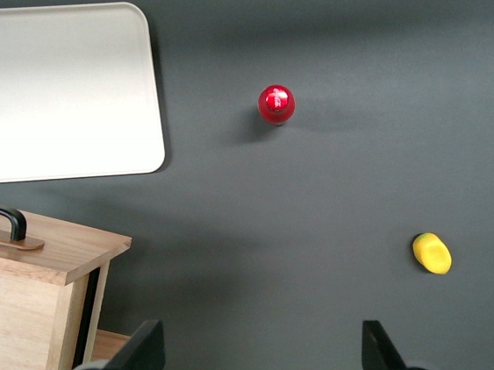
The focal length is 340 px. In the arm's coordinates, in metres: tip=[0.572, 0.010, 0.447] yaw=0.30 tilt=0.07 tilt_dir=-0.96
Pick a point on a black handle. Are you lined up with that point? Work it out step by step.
Black handle: at (17, 221)
Where the gripper would land: (270, 189)
Gap right in the image ≈ -0.255 m
Gap up in the image ≈ 0.011 m (measured parallel to the ground, though from here the point appears below the landing spot)
Image right, in the arm's axes = (cos(yaw), sin(yaw)) = (cos(0.30), sin(0.30)) = (0.955, 0.296)
Image up, in the arm's axes = (-sin(yaw), cos(yaw)) = (-0.296, 0.955)
Move = gap right × image right + gap up × image up = -0.255 × (0.955, 0.296) + 0.011 × (-0.296, 0.955) = (-0.247, -0.065) m
Goal = tip + move = (0.572, 0.010) + (-0.247, -0.065) = (0.325, -0.055) m
Distance to move = √((-0.247)² + (-0.065)²) = 0.255 m
Lined up (within 0.02 m)? 0.255 ≥ 0.02, so no
